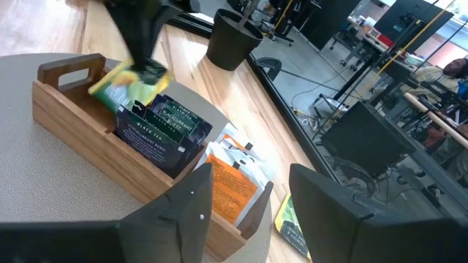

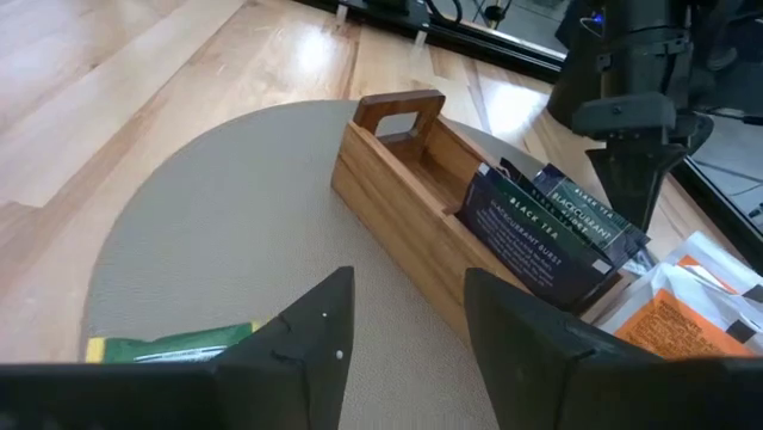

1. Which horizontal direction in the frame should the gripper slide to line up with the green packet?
Left
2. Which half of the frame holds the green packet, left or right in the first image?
Left
